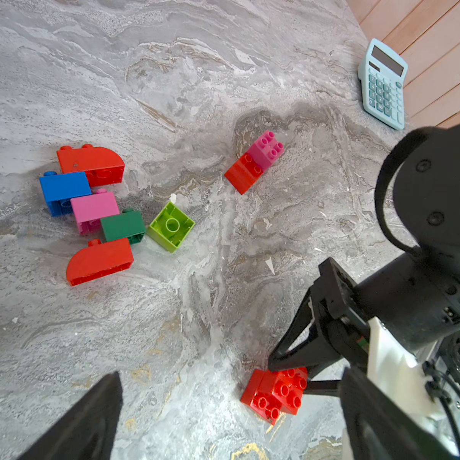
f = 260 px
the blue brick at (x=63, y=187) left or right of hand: left
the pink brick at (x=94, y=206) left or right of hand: left
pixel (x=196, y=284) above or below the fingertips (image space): above
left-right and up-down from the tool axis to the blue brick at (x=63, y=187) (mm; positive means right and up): [-129, 29]
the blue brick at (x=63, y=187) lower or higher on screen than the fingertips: higher
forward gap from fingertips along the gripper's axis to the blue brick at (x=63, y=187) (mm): 130
